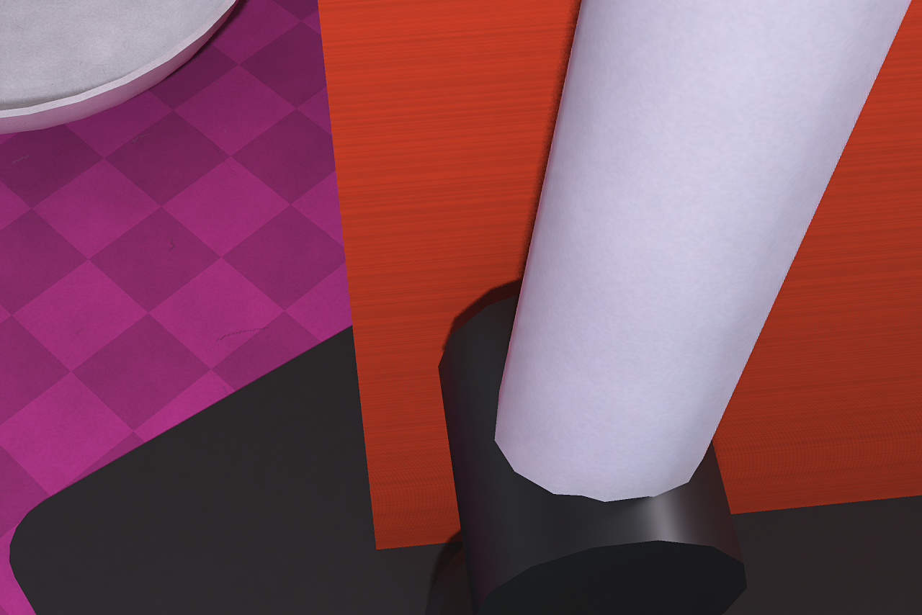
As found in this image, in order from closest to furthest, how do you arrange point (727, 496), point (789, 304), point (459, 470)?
point (459, 470) → point (789, 304) → point (727, 496)

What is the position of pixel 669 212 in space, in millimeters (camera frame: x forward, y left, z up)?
(197, -28, 13)

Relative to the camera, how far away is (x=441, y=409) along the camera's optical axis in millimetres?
353

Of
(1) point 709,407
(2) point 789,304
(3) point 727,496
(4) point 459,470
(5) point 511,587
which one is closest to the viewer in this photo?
(1) point 709,407

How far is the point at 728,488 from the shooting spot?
405mm

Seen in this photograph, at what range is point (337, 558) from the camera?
410 millimetres

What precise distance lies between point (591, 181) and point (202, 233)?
0.963ft

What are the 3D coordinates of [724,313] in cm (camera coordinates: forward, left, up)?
(21.6, -3.9, -0.1)

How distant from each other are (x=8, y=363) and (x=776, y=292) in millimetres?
290

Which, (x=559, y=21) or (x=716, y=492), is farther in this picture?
(x=716, y=492)

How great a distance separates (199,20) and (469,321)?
256mm

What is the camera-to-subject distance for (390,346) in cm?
32.8

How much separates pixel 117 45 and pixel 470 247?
26.5 cm

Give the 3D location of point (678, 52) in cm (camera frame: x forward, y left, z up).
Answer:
(17.6, -2.6, 3.1)

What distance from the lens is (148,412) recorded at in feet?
1.441

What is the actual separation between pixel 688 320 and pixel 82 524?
0.252 m

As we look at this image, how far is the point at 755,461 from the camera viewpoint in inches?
15.49

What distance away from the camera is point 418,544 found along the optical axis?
41.2cm

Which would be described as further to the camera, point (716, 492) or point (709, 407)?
point (716, 492)

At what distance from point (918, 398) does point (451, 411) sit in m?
0.142

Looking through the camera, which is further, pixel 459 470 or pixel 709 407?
pixel 459 470

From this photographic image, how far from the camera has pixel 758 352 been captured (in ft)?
1.140

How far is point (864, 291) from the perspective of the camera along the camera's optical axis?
0.331 metres
